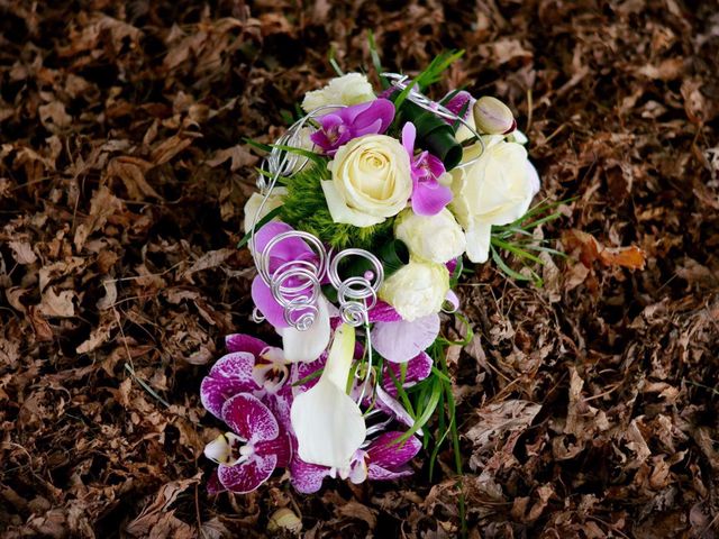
Prompt: the depth at the silver wire spiral seen at (296, 280)?
[a] 23cm
[b] 52cm
[c] 78cm
[d] 35cm
Response: c

Prompt: Edge to edge, how wide is the silver wire spiral seen at (296, 280)?
[a] 4cm
[b] 9cm
Response: a

Prompt: Determine whether the silver wire spiral seen at (296, 280) or the flower arrangement is larger by longest dimension.
[a] the silver wire spiral
[b] the flower arrangement
Response: b

Prompt: how long the curled silver wire seen at (357, 301) is?
[a] 6cm
[b] 12cm
[c] 8cm
[d] 16cm
Response: b

